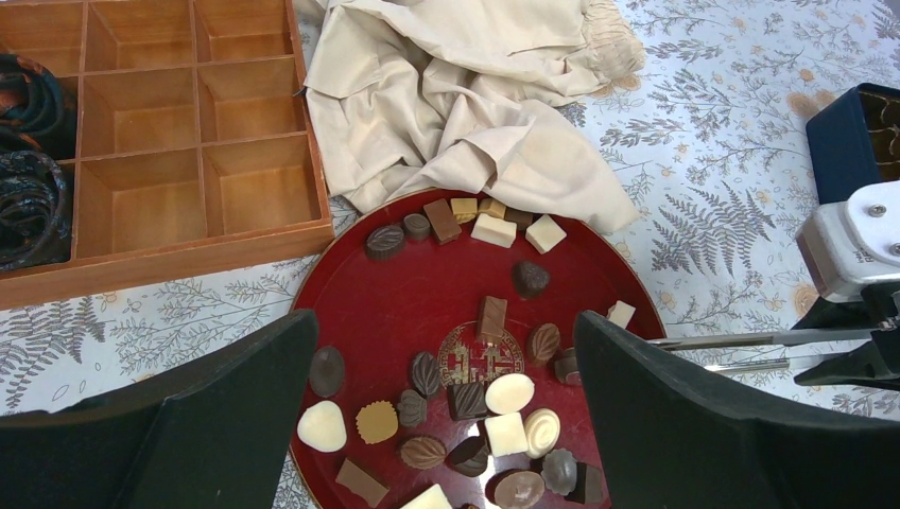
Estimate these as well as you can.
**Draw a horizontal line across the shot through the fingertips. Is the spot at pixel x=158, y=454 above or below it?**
below

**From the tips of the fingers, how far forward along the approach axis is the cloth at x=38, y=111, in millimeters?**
210 mm

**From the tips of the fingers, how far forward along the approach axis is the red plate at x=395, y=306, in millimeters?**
125 mm

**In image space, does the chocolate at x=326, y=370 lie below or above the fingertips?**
below

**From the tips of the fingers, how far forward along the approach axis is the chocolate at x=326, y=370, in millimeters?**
66 mm

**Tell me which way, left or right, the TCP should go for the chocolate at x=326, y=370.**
left

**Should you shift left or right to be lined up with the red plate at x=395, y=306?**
left

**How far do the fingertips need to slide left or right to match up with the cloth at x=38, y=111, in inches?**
left 11.7 in

